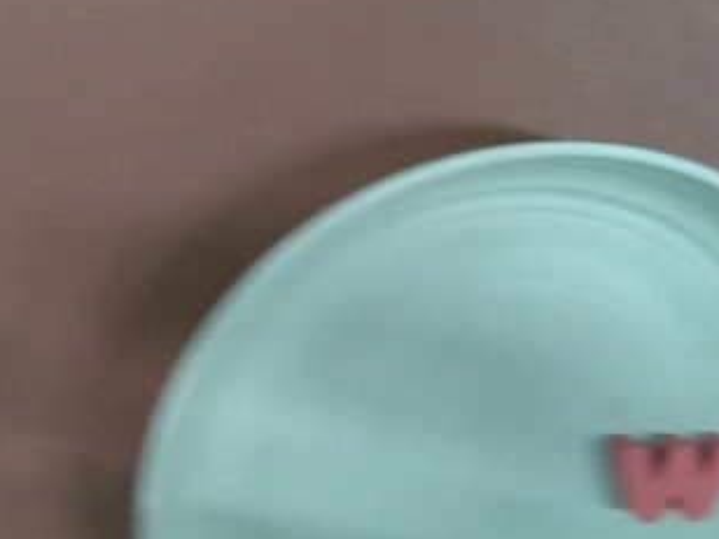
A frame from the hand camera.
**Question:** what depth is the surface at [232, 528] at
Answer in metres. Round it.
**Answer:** roughly 0.24 m

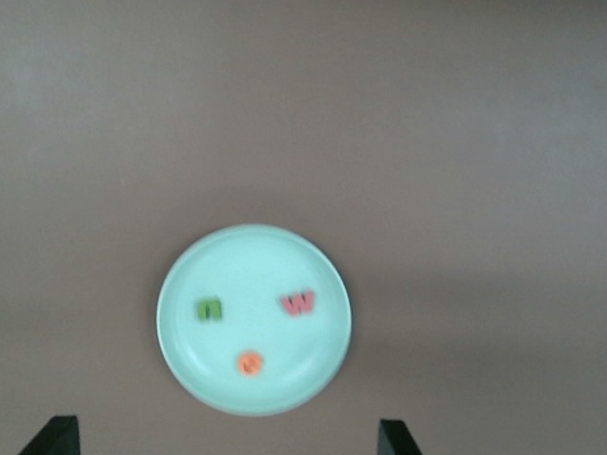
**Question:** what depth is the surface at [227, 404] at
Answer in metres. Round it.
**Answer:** roughly 0.53 m

